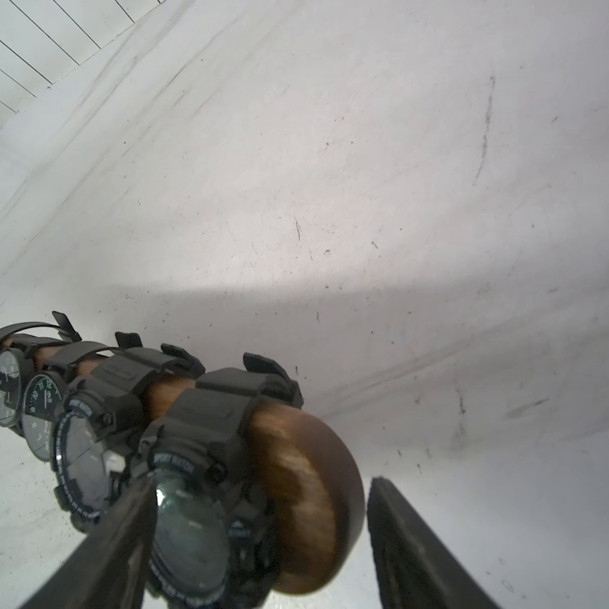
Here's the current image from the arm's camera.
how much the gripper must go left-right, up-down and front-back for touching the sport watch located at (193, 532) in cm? 2.0 centimetres left; 0.9 centimetres down; 0.4 centimetres back
